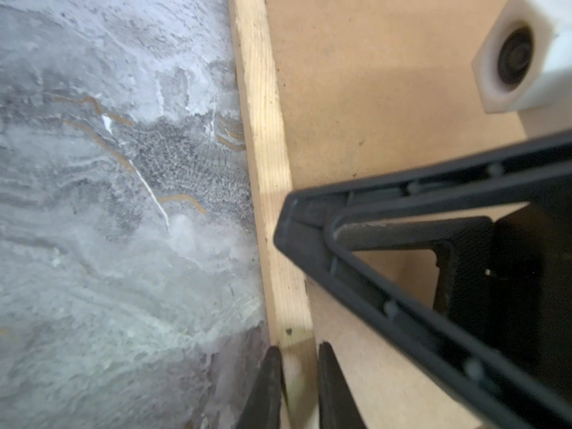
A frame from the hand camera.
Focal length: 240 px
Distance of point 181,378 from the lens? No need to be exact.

4 inches

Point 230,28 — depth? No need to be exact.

5 inches

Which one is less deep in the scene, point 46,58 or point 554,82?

point 554,82

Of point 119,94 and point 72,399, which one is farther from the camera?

point 119,94

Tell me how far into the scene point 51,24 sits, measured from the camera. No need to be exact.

4 inches

